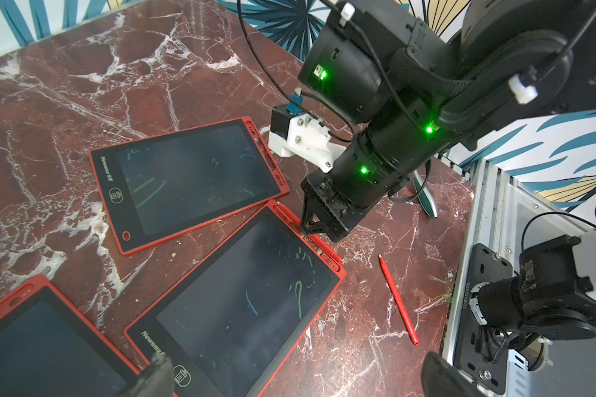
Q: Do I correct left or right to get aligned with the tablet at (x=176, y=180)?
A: Left.
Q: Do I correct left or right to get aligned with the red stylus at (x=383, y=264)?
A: Right.
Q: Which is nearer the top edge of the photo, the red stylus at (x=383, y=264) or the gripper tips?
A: The red stylus at (x=383, y=264).
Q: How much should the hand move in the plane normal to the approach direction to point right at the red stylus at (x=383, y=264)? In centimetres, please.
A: Right: 12.7 centimetres; down: 13.0 centimetres.
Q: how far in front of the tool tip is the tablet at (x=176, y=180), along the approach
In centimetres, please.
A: Around 25.9 centimetres.
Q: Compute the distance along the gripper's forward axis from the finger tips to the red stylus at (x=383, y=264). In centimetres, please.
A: Around 23.6 centimetres.
